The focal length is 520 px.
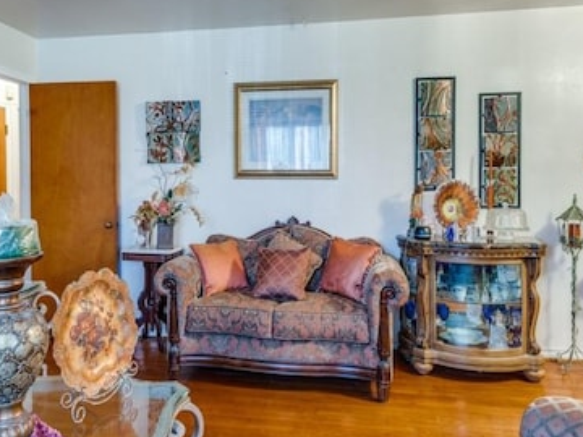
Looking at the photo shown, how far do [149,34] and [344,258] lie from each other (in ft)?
7.64

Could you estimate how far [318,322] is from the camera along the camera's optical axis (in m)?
3.13

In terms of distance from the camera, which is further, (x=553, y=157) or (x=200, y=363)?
(x=553, y=157)

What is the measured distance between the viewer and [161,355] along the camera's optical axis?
3.70m

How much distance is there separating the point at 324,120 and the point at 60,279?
246 cm

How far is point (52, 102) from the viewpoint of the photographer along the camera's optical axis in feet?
13.0

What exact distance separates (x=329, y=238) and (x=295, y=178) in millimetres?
556

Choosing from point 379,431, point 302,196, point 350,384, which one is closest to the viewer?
point 379,431

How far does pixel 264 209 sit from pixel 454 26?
1.91m

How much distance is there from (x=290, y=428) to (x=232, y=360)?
64 centimetres

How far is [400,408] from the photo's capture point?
306 cm

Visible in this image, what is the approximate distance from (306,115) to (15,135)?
3046mm

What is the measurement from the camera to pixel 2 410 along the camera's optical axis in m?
1.22

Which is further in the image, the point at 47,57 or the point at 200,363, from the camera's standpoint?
the point at 47,57

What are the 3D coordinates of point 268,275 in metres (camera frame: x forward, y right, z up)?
(3.39, -0.17, -0.37)

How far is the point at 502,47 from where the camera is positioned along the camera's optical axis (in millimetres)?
3879

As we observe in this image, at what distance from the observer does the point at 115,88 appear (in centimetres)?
397

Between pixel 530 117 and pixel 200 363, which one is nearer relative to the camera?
pixel 200 363

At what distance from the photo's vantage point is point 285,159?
401 centimetres

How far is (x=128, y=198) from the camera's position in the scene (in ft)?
13.4

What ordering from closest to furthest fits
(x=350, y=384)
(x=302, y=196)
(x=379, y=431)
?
(x=379, y=431) < (x=350, y=384) < (x=302, y=196)

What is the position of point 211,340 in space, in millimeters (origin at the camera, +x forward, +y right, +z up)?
(3243, -516, -767)

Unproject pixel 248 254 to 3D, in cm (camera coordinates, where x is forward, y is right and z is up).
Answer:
(375, -33, -26)
